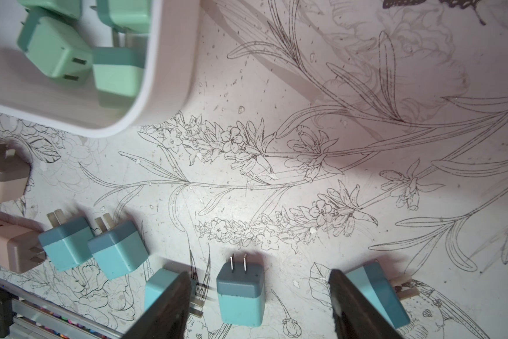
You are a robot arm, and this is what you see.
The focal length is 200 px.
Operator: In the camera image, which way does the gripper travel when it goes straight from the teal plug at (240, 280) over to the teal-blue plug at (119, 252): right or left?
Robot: Left.
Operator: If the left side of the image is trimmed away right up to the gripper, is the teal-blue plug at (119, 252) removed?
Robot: Yes.
